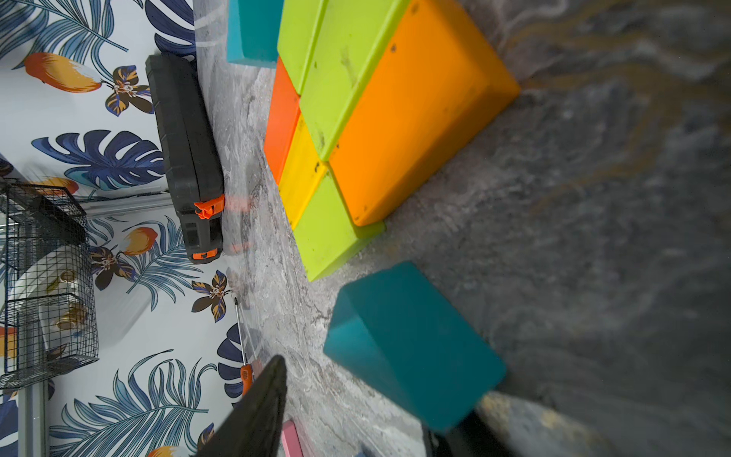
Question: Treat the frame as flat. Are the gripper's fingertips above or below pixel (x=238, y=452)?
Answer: above

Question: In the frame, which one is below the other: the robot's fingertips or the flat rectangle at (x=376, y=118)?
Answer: the robot's fingertips

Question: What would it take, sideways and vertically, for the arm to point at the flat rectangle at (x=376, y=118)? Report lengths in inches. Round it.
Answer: right 0, then up 3

